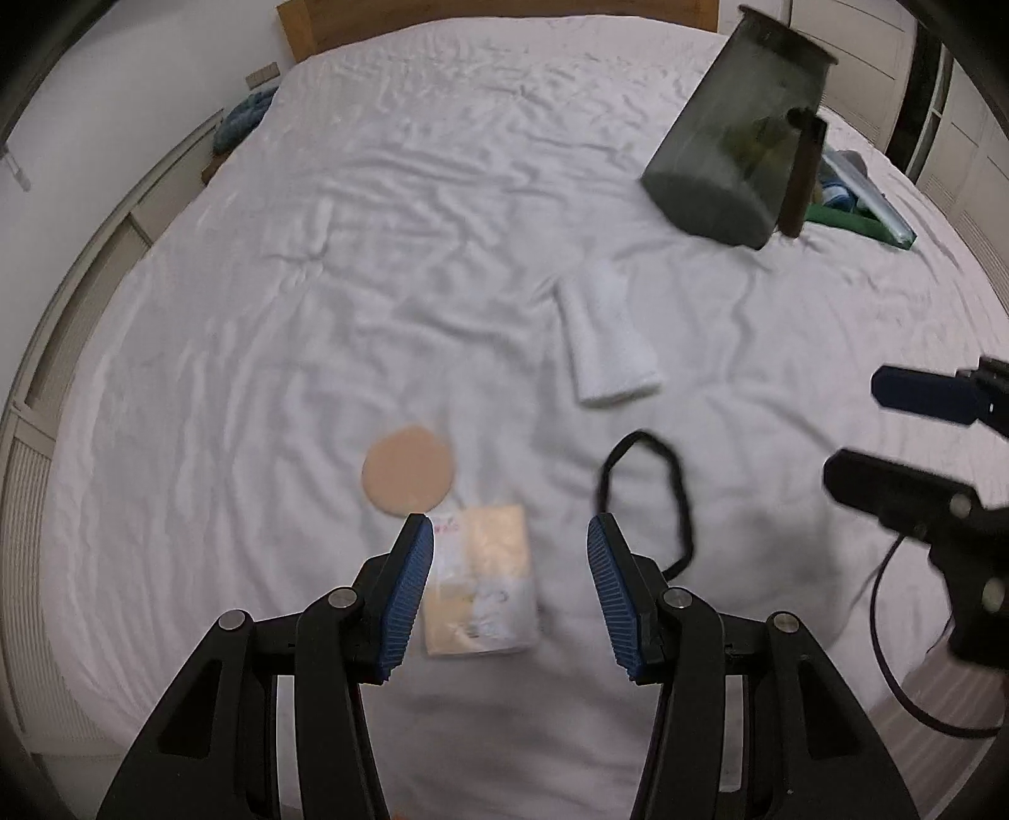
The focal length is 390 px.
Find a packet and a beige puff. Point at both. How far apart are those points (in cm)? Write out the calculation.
Packet: at (482, 590), depth: about 17.0 cm
Beige puff: at (408, 470), depth: about 20.8 cm
Offset in the image plane: about 6.7 cm
Depth offset = 20.8 - 17.0 = 3.8 cm
Distance = sqrt(offset in the image plane^2 + depth offset^2) = sqrt(6.7^2 + 3.8^2) = 7.7 cm
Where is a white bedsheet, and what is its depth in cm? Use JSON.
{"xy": [265, 328], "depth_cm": 26.5}
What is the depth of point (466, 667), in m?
0.16
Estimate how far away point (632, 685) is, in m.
0.15
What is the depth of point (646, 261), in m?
0.26
